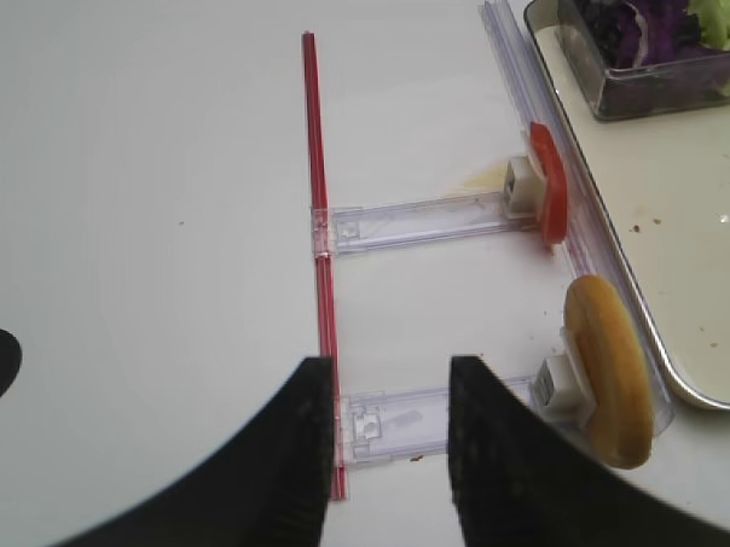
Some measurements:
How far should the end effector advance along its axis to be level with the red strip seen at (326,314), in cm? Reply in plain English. Along where the gripper points, the separation between its tips and the red strip seen at (326,314) is 23.5 cm.
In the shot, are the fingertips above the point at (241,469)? Yes.
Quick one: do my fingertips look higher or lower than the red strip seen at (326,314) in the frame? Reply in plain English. The fingertips are lower in the frame.
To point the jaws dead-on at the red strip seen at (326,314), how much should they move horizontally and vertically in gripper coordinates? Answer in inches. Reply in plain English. The sideways and vertical offset from the gripper's axis to the red strip seen at (326,314) is 1.5 in left and 3.8 in down.
